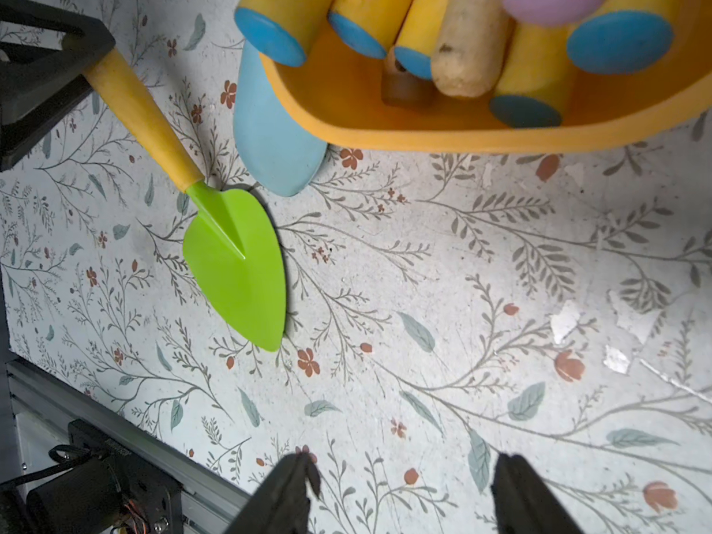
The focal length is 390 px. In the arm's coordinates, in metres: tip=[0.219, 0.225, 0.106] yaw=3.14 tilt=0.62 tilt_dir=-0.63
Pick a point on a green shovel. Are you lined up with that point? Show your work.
Green shovel: pixel (232, 249)
Where the gripper would land if lowered vertically: (514, 348)
Gap right in the image ≈ -0.191 m
Gap up in the image ≈ 0.033 m
Image right, in the arm's axes = (cos(yaw), sin(yaw)) = (cos(3.14), sin(3.14)) = (-1.000, 0.002)
Image up, in the arm's axes = (-sin(yaw), cos(yaw)) = (-0.002, -1.000)
Move = gap right × image right + gap up × image up = -0.191 × (-1.000, 0.002) + 0.033 × (-0.002, -1.000) = (0.191, -0.033) m
Target = tip + move = (0.219, 0.225) + (0.191, -0.033) = (0.410, 0.192) m
Length of the move = √(0.191² + (-0.033)²) = 0.194 m
Lined up (within 0.02 m)? 0.194 ≥ 0.02, so no
